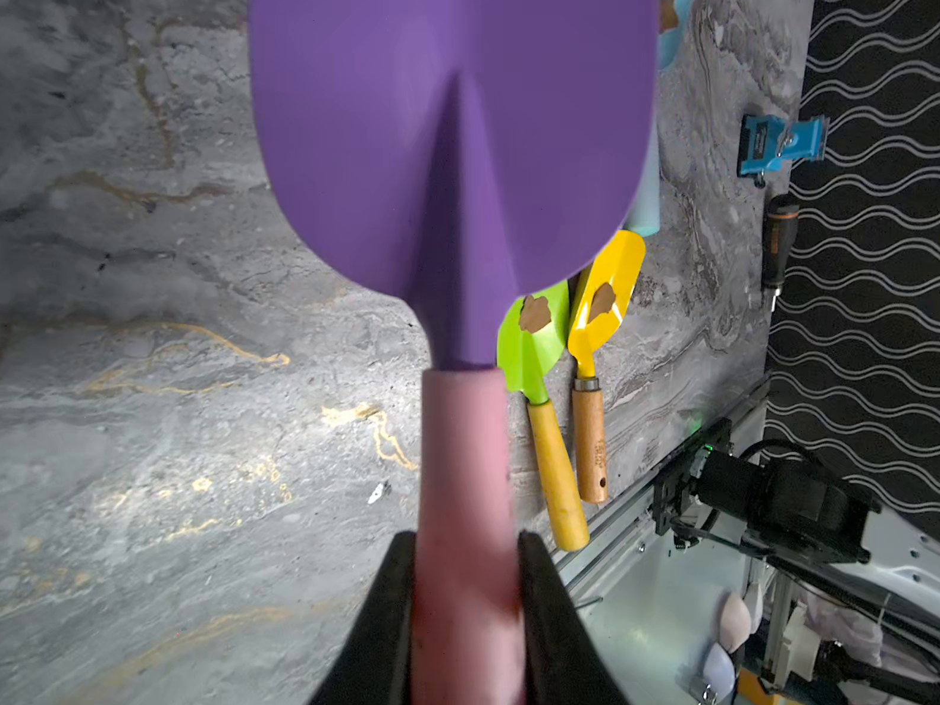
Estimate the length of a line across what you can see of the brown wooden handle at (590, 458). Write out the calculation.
Actual size ≈ 8.1 cm
Edge pixels: (587, 390), (593, 502)
Size in pixels = √((593 − 587)² + (502 − 390)²) = 112 px
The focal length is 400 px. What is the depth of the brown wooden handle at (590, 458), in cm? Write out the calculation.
Distance = focal length × actual size / size in pixels = 400 × 8.1 / 112 = 28.9 cm
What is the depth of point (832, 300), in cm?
60.8
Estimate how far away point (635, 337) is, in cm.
36.1
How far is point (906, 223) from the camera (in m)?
0.53
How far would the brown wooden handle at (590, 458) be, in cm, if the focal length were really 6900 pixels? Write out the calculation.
Distance = focal length × actual size / size in pixels = 6900 × 8.1 / 112 = 499.0 cm
